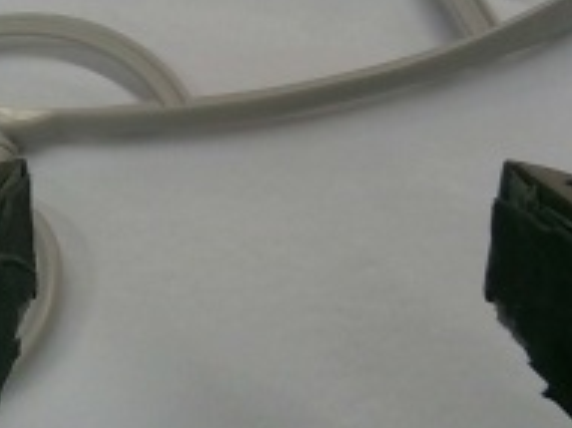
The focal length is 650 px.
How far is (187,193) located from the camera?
20.2cm

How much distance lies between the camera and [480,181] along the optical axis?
0.209 meters

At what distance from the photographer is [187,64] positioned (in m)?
0.225

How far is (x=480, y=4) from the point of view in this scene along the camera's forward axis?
9.43 inches

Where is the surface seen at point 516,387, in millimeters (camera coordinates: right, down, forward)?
(59, 45, 181)

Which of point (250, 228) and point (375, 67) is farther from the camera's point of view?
point (375, 67)

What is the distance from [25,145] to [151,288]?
0.067 metres

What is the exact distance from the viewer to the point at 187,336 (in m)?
0.181

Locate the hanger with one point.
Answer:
(172, 112)

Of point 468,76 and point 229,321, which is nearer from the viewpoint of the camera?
point 229,321

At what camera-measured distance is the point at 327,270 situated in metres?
0.192

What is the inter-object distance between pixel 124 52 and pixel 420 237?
4.68 inches

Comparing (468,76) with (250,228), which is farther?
(468,76)

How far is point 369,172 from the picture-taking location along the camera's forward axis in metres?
0.208

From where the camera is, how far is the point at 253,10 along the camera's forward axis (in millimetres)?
239

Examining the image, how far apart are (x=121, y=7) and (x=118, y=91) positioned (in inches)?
1.60

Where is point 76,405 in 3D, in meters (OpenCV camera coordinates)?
(-0.056, 0.051, 0.171)

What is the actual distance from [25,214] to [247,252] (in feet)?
0.345
